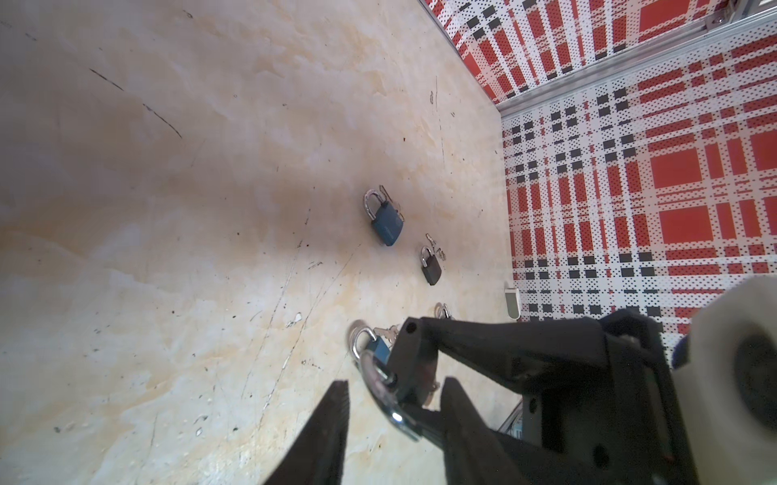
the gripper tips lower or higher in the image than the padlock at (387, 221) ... lower
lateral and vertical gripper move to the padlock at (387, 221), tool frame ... 0.5 cm left, 3.5 cm down
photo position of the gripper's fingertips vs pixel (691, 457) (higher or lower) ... higher
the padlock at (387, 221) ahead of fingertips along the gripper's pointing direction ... 22.7 cm
